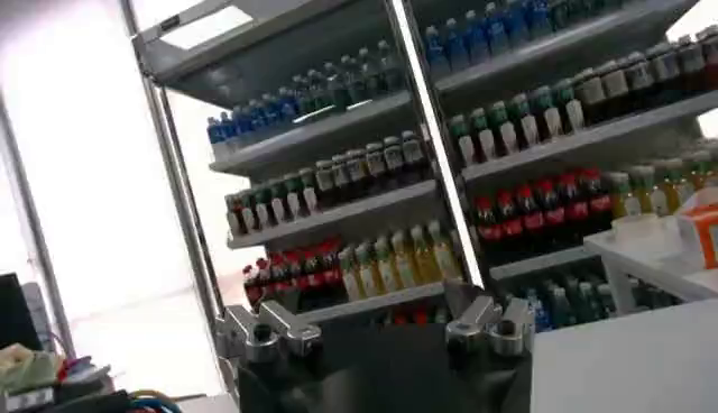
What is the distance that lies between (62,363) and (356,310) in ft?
3.445

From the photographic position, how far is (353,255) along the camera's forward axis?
1.478 metres

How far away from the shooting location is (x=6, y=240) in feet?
8.976

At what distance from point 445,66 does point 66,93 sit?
2.698 meters

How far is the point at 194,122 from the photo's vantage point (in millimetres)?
2313

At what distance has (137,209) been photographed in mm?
2471

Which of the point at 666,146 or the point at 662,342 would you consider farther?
the point at 666,146

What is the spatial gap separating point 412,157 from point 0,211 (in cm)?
317.1

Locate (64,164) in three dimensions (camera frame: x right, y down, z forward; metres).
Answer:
(-2.131, -0.351, 2.619)

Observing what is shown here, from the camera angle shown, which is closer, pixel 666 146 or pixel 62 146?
pixel 666 146

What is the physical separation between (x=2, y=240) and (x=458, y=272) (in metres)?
3.337

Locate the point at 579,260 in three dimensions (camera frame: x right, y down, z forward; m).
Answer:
(0.815, 0.178, 1.391)

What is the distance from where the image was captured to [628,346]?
46.7 centimetres

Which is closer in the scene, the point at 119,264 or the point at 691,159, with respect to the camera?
the point at 691,159

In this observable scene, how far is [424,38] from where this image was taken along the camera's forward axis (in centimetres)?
132.9

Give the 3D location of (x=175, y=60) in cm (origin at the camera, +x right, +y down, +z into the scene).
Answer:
(-74.5, -60.9, 146.2)

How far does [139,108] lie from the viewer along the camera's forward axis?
2432 millimetres

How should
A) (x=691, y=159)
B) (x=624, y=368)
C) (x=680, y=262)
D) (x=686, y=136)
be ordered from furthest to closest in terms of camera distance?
(x=686, y=136), (x=691, y=159), (x=680, y=262), (x=624, y=368)

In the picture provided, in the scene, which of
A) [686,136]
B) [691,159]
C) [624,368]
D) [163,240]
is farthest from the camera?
[163,240]

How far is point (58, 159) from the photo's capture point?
8.627ft

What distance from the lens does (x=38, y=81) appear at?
2639 mm

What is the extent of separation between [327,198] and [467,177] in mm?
554

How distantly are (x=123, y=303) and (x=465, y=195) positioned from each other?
8.150ft
